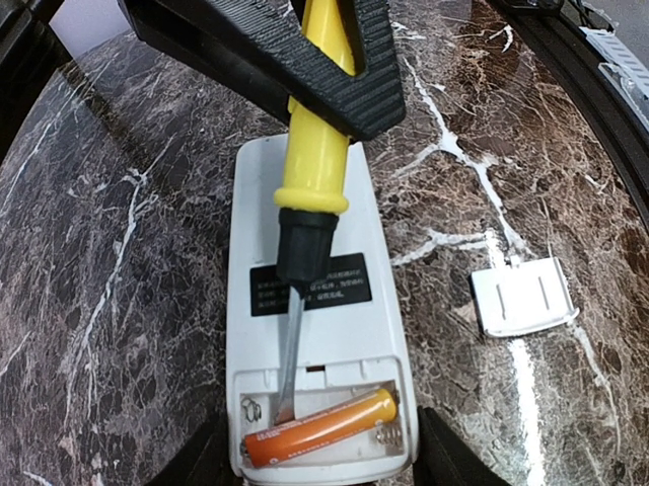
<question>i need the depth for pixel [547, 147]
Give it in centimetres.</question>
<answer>Around 17.9 cm.</answer>
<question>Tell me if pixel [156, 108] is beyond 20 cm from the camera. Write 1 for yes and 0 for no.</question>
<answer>1</answer>
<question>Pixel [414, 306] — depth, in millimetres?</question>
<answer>That's 155 mm.</answer>
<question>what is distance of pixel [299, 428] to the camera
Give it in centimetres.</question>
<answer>It's 8.4 cm away.</answer>
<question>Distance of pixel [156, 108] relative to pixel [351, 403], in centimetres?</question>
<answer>It comes to 30.5 cm.</answer>
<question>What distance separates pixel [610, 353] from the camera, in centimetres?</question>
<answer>Roughly 11.9 cm from the viewpoint.</answer>
